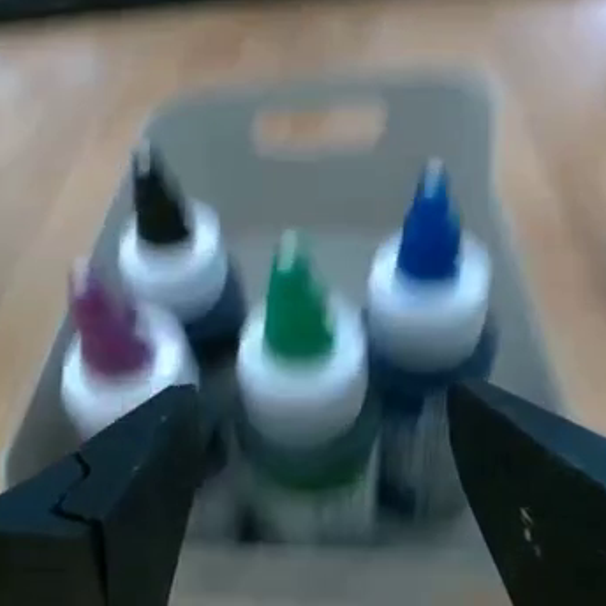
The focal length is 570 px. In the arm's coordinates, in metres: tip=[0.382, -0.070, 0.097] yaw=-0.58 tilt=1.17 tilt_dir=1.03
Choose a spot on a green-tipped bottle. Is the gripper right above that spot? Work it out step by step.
Green-tipped bottle: pixel (300, 326)
Going straight down, the gripper lands at: (325, 587)
Gap right in the picture ≈ -0.003 m
Gap up in the picture ≈ 0.016 m
Picture right, in the arm's axes = (cos(yaw), sin(yaw)) = (cos(-0.58), sin(-0.58)) = (0.836, -0.548)
Picture up, in the arm's axes = (-sin(yaw), cos(yaw)) = (0.548, 0.836)
Move = gap right × picture right + gap up × picture up = -0.003 × (0.836, -0.548) + 0.016 × (0.548, 0.836) = (0.006, 0.015) m
New position = tip + move = (0.382, -0.070) + (0.006, 0.015) = (0.388, -0.055) m
Length of the move = √(0.006² + 0.015²) = 0.016 m
Lined up (within 0.02 m)? 0.016 < 0.02, so yes
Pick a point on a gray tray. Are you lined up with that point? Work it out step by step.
Gray tray: pixel (335, 191)
Going straight down, the gripper lands at: (325, 587)
Gap right in the picture ≈ 0.017 m
Gap up in the picture ≈ 0.170 m
Picture right, in the arm's axes = (cos(yaw), sin(yaw)) = (cos(-0.58), sin(-0.58)) = (0.836, -0.548)
Picture up, in the arm's axes = (-sin(yaw), cos(yaw)) = (0.548, 0.836)
Move = gap right × picture right + gap up × picture up = 0.017 × (0.836, -0.548) + 0.170 × (0.548, 0.836) = (0.107, 0.133) m
New position = tip + move = (0.382, -0.070) + (0.107, 0.133) = (0.489, 0.063) m
Length of the move = √(0.107² + 0.133²) = 0.171 m
Lined up (within 0.02 m)? 0.171 ≥ 0.02, so no
